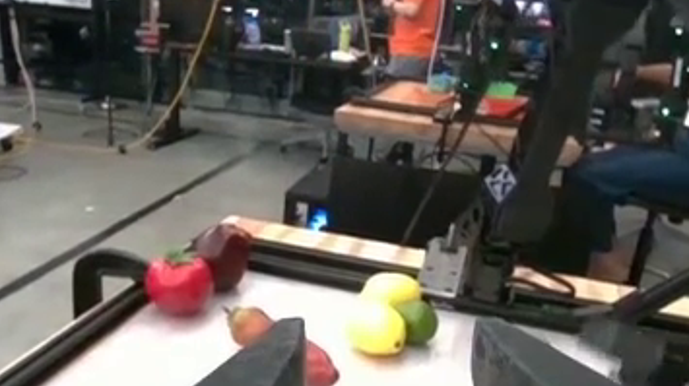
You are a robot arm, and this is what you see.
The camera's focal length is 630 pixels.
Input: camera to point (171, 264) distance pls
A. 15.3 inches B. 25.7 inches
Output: B.
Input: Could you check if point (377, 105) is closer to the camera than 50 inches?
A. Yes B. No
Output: B.
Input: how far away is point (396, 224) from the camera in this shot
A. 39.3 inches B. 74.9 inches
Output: B.
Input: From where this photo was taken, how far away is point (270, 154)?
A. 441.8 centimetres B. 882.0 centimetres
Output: A.
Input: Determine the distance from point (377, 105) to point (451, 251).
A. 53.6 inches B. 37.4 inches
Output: A.
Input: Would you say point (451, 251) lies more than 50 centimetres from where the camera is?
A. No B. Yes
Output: B.
